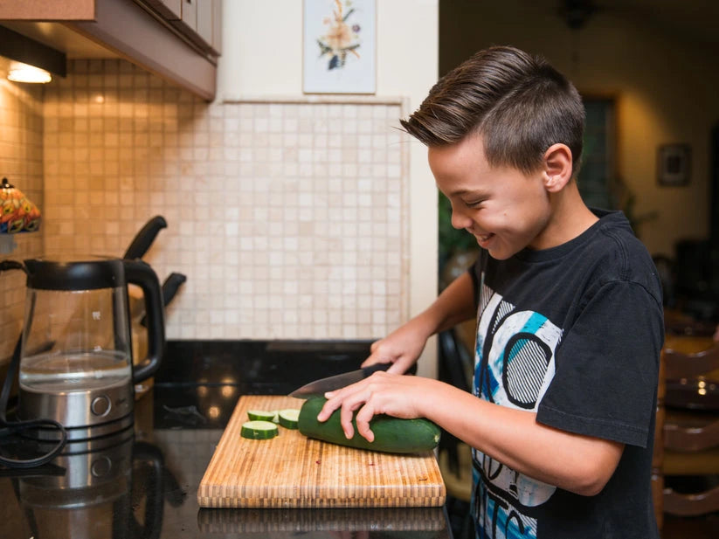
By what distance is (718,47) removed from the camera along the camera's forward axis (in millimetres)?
7087

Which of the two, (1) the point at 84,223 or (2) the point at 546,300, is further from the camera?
(1) the point at 84,223

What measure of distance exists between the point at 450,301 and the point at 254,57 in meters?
0.64

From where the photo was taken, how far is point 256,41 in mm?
1532

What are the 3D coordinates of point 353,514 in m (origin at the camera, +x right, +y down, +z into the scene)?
(-0.01, 0.29, 0.91)

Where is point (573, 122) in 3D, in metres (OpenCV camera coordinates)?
(0.27, -0.19, 0.97)

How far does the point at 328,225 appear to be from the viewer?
1.56 m

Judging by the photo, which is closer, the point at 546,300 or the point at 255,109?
the point at 546,300

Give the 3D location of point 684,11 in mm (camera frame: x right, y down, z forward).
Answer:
(2821, -2237, 6590)

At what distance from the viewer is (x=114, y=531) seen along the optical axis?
34.2 inches

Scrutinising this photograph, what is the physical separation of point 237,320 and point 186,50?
0.55 metres

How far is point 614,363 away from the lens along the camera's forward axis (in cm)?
85

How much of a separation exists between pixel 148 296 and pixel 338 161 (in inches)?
18.4

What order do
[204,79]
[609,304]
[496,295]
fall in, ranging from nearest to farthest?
[609,304] → [496,295] → [204,79]

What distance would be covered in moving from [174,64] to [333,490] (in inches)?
27.9

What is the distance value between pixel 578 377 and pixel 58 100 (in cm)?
120

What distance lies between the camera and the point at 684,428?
6.22 feet

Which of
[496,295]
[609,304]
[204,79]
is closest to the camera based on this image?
[609,304]

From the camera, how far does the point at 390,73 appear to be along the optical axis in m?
1.53

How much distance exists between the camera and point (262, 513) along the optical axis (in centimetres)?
92

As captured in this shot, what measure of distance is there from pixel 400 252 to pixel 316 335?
243 millimetres

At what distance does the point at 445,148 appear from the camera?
943 millimetres
